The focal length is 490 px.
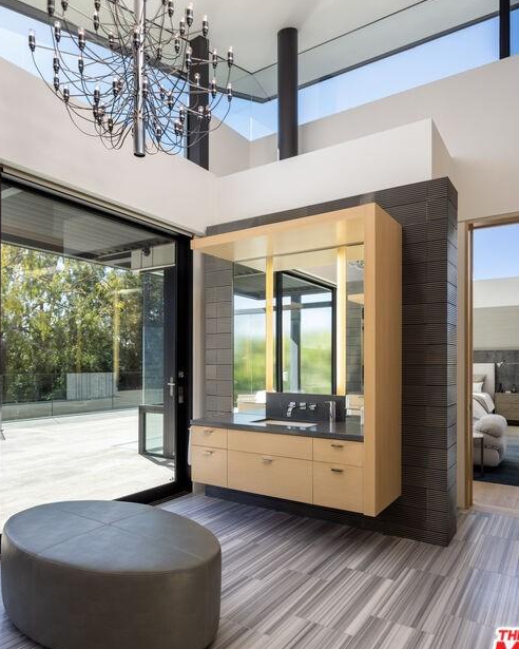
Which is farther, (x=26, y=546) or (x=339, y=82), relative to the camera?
(x=339, y=82)

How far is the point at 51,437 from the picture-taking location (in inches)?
135

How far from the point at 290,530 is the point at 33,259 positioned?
262 centimetres

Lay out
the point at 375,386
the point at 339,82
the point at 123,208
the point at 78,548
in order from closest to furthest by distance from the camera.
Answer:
the point at 78,548, the point at 375,386, the point at 123,208, the point at 339,82

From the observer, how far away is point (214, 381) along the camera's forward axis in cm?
456

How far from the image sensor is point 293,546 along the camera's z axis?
3.31m

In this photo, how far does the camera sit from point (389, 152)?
3.64m

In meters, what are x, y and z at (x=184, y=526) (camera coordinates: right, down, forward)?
(-0.37, 1.00, 2.49)

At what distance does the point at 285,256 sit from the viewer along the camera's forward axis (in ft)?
13.6

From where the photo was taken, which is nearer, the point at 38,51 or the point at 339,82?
the point at 38,51

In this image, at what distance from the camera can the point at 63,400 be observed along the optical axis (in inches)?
139

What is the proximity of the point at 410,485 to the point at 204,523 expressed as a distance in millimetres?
1542

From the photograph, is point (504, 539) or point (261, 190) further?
point (261, 190)

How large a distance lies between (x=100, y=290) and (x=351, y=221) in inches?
77.6

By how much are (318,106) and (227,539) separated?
415cm

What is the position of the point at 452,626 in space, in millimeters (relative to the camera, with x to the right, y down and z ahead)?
(911, 1424, 2349)

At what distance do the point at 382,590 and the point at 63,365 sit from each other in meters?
2.49

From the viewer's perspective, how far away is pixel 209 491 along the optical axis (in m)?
4.40

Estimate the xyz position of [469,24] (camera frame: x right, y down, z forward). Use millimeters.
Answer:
(1924, -2739, 4353)

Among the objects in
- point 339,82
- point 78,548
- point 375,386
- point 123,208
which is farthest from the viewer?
point 339,82

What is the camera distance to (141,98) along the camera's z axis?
7.71 feet

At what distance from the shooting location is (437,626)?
7.73 feet

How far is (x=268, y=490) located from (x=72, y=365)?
1659mm
